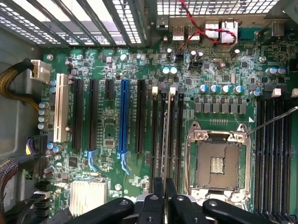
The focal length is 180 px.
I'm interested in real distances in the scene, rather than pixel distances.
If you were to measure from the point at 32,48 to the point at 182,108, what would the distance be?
0.679 feet

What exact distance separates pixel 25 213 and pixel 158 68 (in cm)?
23.0

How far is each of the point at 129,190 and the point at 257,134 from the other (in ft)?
0.56

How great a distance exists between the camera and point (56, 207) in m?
0.24

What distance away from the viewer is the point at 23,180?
0.23 metres

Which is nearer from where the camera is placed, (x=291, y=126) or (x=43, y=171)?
(x=291, y=126)

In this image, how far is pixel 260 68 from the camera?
8.65 inches

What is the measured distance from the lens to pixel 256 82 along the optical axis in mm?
220

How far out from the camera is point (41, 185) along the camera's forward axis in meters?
0.23

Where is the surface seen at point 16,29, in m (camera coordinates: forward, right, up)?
(0.193, -0.140, 0.090)

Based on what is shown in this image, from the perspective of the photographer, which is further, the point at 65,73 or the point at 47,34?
the point at 65,73

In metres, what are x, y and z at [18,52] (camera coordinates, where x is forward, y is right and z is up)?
(0.215, -0.154, 0.073)

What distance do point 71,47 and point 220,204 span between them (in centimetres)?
24.5

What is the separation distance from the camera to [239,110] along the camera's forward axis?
0.22 meters

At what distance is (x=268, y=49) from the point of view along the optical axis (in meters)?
0.22

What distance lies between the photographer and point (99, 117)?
9.36 inches
